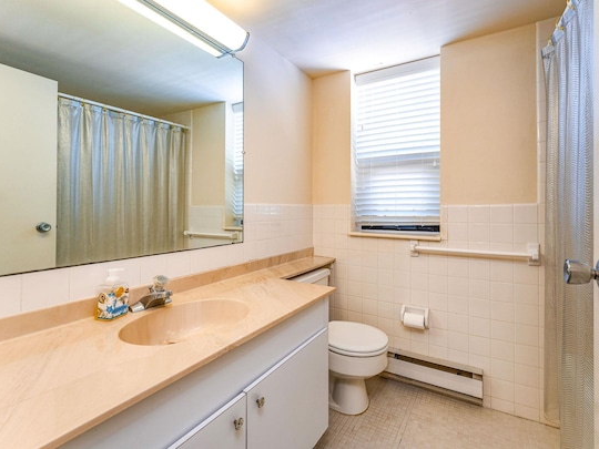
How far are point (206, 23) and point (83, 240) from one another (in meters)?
1.06

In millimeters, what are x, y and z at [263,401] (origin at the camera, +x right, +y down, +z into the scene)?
(-117, 597, 966)

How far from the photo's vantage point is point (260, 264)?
69.6 inches

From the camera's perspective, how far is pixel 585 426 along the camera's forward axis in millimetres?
944

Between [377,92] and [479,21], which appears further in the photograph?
[377,92]

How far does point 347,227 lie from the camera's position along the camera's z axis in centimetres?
213

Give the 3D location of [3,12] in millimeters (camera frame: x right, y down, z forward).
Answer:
(-898, -648, 923)

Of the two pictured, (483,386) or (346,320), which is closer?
(483,386)

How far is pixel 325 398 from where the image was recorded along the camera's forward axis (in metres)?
1.33

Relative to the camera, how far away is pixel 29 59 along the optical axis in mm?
973

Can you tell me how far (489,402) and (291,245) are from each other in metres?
1.56

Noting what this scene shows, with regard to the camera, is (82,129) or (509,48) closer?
(82,129)

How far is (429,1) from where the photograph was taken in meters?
1.37

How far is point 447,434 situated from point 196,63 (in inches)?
90.8

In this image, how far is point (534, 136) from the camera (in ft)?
4.93

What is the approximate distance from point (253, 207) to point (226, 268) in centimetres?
41

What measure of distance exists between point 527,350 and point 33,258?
2.29m

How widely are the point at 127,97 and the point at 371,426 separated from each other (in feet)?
6.54

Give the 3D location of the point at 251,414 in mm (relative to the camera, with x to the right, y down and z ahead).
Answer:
(-151, 610, 927)

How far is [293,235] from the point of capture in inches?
81.4

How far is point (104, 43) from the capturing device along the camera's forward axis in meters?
1.15

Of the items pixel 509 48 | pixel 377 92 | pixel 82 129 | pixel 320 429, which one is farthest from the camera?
pixel 377 92

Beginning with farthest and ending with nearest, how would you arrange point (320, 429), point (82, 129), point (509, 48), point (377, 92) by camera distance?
point (377, 92)
point (509, 48)
point (320, 429)
point (82, 129)
